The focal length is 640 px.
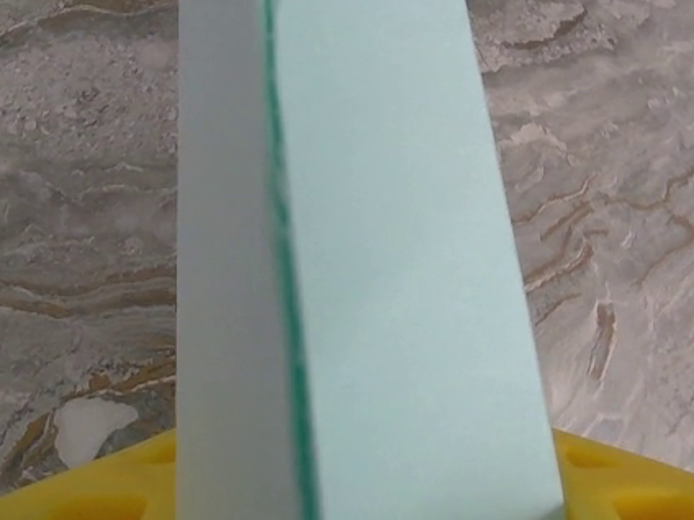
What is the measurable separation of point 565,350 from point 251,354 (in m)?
0.14

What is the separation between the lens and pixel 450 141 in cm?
8.3

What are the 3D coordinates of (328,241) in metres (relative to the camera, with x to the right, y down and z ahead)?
(-0.002, -0.002, 0.073)

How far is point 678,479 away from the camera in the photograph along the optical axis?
0.07 metres

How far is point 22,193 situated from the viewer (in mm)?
202

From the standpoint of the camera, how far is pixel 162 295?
7.56 inches

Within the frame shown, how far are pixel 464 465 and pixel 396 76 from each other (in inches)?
1.95

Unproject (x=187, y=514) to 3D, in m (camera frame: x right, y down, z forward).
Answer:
(-0.017, 0.026, 0.068)

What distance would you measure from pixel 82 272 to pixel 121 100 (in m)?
0.06

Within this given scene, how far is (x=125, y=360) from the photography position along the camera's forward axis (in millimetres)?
184

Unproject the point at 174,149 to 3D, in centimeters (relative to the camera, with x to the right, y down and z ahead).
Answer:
(-5.7, -3.6, 21.1)

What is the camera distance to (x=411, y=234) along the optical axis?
0.08m

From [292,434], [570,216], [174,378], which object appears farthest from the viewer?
[570,216]

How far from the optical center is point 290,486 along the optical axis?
0.06 m

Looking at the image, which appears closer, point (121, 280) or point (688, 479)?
point (688, 479)

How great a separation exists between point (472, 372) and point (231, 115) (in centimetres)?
4.3

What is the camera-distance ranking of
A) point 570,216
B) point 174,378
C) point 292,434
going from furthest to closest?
point 570,216
point 174,378
point 292,434

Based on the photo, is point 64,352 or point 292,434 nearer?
point 292,434

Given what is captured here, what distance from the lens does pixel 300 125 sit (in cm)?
7.8

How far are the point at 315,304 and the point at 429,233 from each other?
0.056 ft

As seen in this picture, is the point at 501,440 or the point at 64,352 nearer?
the point at 501,440

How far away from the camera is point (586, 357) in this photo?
19.0cm

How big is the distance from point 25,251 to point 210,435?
15.1 centimetres
